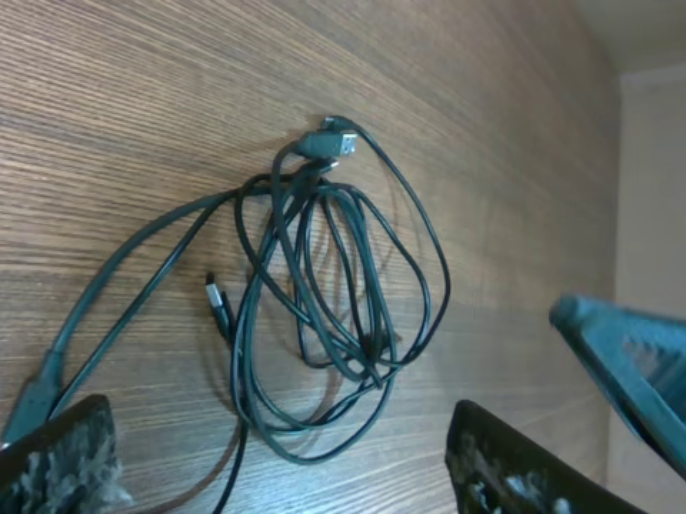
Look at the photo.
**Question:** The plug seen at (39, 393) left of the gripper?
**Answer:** Yes.

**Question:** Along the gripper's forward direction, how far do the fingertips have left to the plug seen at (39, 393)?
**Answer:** It's 6.1cm.

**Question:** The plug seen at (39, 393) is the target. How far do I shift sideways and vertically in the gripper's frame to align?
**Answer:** The gripper should go 9.2cm to the left and 4.9cm down.

